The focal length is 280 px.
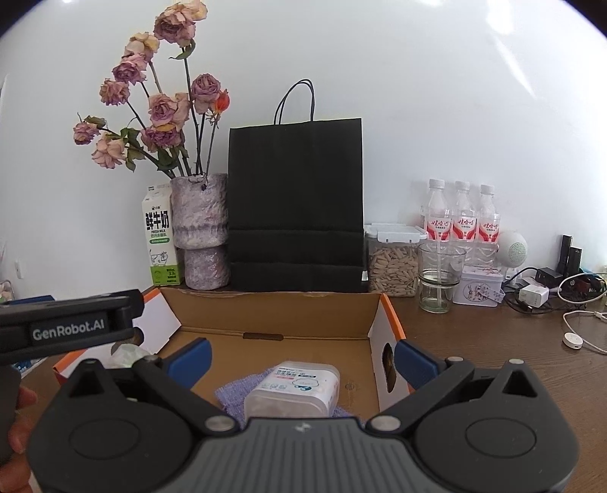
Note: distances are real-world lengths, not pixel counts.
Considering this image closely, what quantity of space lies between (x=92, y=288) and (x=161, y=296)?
0.682 m

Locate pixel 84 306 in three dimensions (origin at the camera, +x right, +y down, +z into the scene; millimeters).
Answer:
(-96, 14, 95)

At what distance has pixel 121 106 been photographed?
58.8cm

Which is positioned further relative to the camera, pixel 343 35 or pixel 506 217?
pixel 506 217

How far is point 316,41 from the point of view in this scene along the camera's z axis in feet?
1.581

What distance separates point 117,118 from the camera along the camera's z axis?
601mm

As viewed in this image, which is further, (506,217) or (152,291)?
(506,217)

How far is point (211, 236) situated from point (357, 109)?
0.412m

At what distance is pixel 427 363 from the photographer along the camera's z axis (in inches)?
3.84

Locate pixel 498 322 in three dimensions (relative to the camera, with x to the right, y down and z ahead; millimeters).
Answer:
(338, 85, 402)

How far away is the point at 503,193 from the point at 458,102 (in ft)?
0.770

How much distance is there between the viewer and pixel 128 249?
72.5 centimetres

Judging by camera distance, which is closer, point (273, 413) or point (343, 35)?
point (273, 413)

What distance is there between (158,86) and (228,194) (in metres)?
0.287

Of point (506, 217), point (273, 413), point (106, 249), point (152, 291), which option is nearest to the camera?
point (273, 413)

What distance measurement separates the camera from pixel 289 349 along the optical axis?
0.371 metres

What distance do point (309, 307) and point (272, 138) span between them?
1.060 feet

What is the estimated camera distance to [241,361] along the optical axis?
347 millimetres

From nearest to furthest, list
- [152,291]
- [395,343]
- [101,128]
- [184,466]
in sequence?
[184,466] → [395,343] → [152,291] → [101,128]

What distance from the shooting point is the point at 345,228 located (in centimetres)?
49.3

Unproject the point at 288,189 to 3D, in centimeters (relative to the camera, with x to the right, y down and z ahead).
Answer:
(-2.9, -15.3, 49.9)

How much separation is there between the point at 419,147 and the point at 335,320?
16.61 inches

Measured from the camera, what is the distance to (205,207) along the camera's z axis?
20.74 inches
